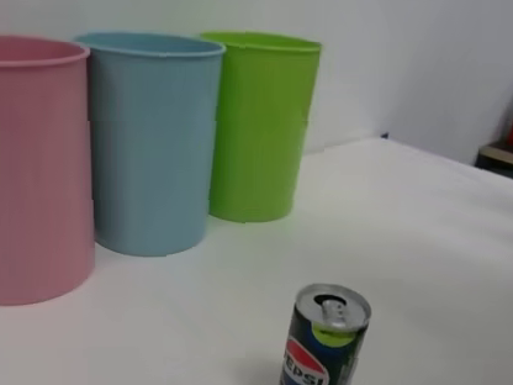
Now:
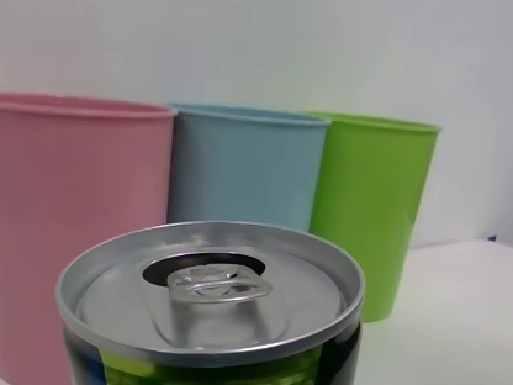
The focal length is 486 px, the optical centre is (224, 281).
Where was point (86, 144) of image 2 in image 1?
[15, 92]
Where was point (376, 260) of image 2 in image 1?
[275, 167]
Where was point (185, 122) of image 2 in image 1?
[97, 58]
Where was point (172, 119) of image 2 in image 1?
[85, 59]
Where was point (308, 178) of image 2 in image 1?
[210, 102]
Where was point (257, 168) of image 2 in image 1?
[164, 97]
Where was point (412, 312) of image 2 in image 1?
[309, 209]
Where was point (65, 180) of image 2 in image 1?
[1, 124]
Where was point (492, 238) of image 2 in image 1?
[385, 136]
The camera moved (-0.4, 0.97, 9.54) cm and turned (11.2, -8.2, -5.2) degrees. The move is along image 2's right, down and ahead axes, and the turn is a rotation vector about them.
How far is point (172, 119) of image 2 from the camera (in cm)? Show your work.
In image 1: (85, 59)
Lens distortion: small
With the camera's turn undone = (85, 59) rotated by (-11.2, 8.2, 5.2) degrees = (179, 162)
Shift in y = 162 - 119 = 43 px
Pixels from centre = 162 - 281 = -119 px
Depth = (focal length · move down - pixels from centre · move ahead) / shift = (486 · 0.97 - (-119) · 9.54) / 43 = (471.42 - (-1135.26)) / 43 = 1606.68 / 43 = 37.4 cm
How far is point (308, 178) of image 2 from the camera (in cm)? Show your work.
In image 1: (210, 102)
Lens distortion: small
With the camera's turn undone = (210, 102) rotated by (-11.2, 8.2, 5.2) degrees = (290, 205)
Shift in y = 205 - 178 = 27 px
Pixels from centre = 205 - 281 = -76 px
Depth = (focal length · move down - pixels from centre · move ahead) / shift = (486 · 0.97 - (-76) · 9.54) / 27 = (471.42 - (-725.04)) / 27 = 1196.46 / 27 = 44.3 cm
